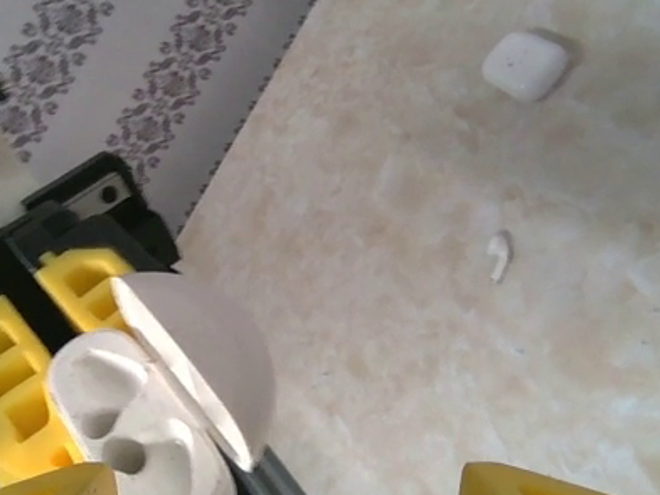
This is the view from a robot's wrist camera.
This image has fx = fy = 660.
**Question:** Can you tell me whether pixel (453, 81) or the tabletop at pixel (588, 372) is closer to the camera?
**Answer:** The tabletop at pixel (588, 372)

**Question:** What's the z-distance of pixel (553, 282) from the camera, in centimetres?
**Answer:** 42.1cm

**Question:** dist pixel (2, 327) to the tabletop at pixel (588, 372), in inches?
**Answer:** 12.9in

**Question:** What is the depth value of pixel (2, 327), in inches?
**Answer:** 6.2in

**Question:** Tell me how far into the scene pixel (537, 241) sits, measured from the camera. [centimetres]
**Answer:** 43.8cm

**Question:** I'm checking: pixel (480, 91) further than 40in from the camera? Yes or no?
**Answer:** No

